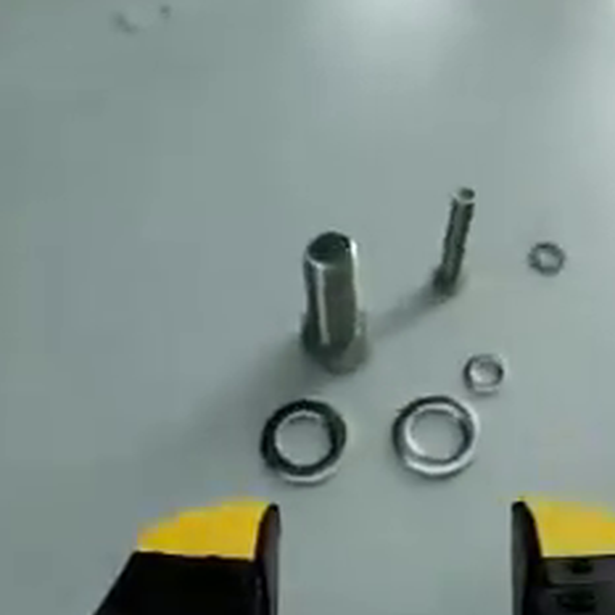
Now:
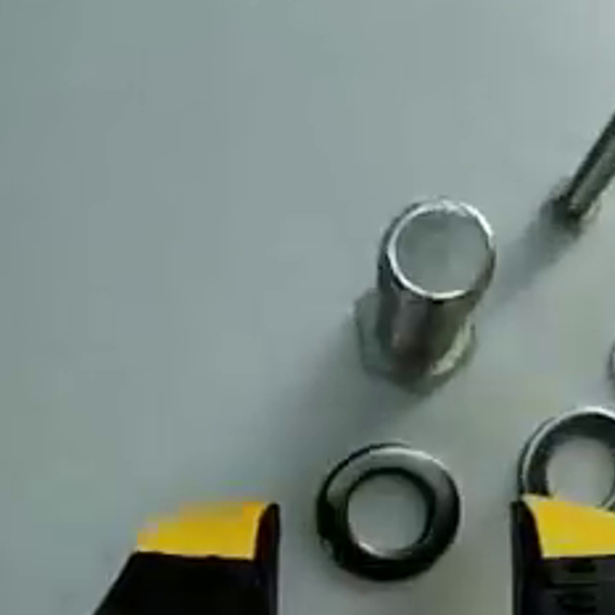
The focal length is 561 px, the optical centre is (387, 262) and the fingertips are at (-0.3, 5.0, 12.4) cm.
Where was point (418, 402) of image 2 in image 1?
[332, 380]
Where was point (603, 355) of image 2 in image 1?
[457, 368]
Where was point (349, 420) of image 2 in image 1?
[285, 390]
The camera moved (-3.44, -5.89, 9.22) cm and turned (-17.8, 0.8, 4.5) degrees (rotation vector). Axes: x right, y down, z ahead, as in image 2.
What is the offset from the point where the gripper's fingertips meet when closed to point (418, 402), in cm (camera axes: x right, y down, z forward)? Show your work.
Same point in image 1: (332, 380)
Lens distortion: small
Without the rotation = (332, 380) rotated by (17.8, -0.8, -4.5) degrees = (328, 208)
Parallax in y = 208 - 402 = -194 px
Pixels from centre = 208 - 262 = -54 px
Depth = (focal length × move down - pixels from centre × move ahead) / parallax = (561 × (-5.89) - (-54) × 9.22) / (-194) = (-3304.29 - (-497.88)) / (-194) = -2806.41 / (-194) = 14.5 cm
Right of the camera = (x - centre x) × depth / focal length = (418 - 387) × 14.5 / 561 = 0.8 cm
Down from the camera = (y - centre y) × depth / focal length = (402 - 262) × 14.5 / 561 = 3.6 cm
Offset = (right, down, depth) - fingertips = (0.8, 3.6, 14.5) - (-0.3, 5.0, 12.4) = (1.1, -1.4, 2.1) cm
Would the fingertips close on that exact spot? no
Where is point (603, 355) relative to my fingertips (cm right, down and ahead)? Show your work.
Same point in image 1: (457, 368)
Lens distortion: noticeable, but triangulation still works here
Without the rotation = (457, 368) rotated by (17.8, -0.8, -4.5) degrees = (450, 187)
Parallax in y = 187 - 355 = -168 px
Pixels from centre = 187 - 262 = -75 px
Depth = (focal length × move down - pixels from centre × move ahead) / parallax = (561 × (-5.89) - (-75) × 9.22) / (-168) = (-3304.29 - (-691.5)) / (-168) = -2612.79 / (-168) = 15.6 cm
Right of the camera ≈ 6.3 cm
Down from the camera ≈ 2.7 cm
Offset = (right, down, depth) - fingertips = (6.3, 2.7, 15.6) - (-0.3, 5.0, 12.4) = (6.6, -2.3, 3.2) cm
Would the fingertips close on that exact spot? no
